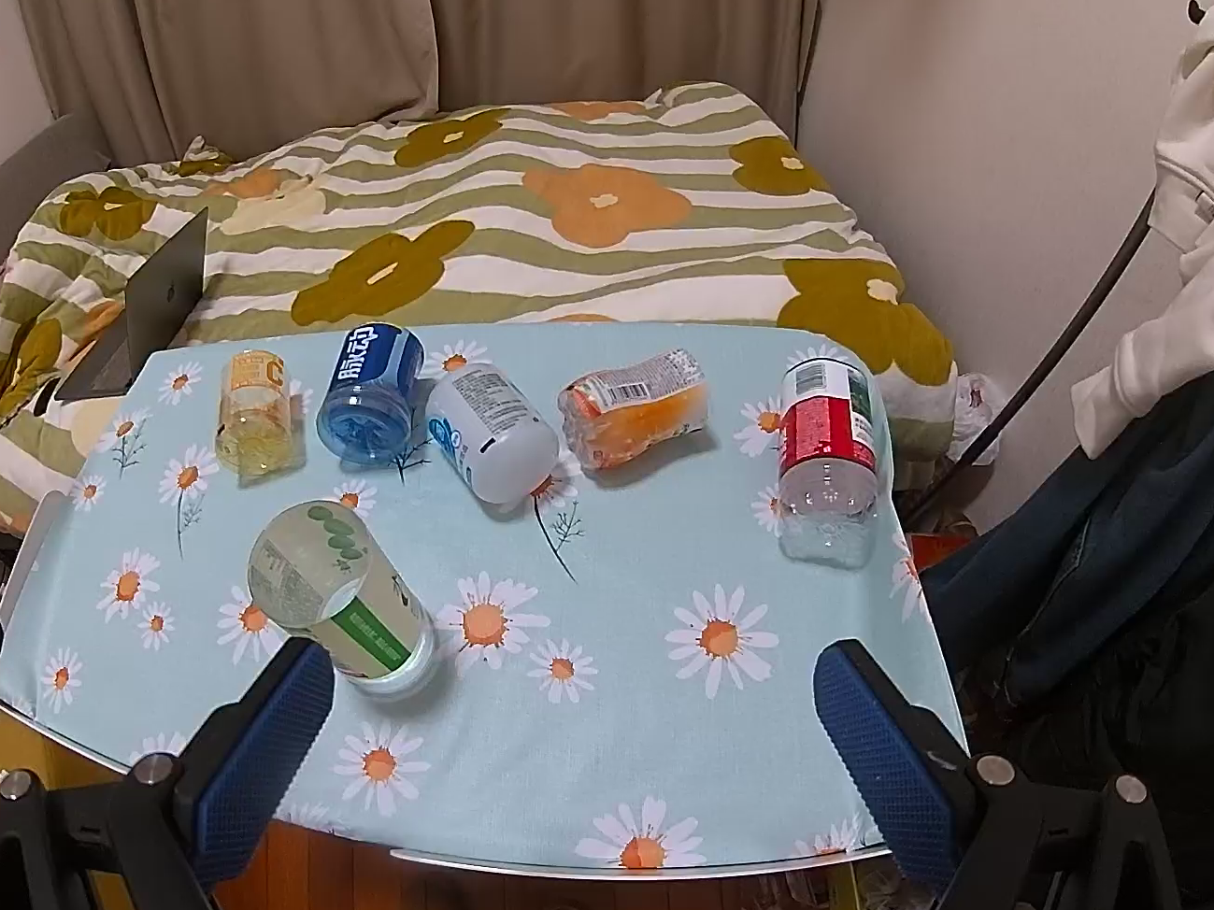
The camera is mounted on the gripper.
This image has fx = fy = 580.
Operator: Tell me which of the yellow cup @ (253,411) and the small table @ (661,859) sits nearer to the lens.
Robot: The small table is nearer the lens.
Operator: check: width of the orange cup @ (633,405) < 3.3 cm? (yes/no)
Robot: no
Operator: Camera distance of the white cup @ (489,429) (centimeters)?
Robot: 32.9 cm.
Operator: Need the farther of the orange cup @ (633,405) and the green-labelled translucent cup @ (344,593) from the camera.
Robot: The orange cup is the more distant one.
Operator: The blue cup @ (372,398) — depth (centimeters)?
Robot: Its depth is about 35.0 cm.
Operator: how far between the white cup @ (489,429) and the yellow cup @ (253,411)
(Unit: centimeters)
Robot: ~17.7 cm
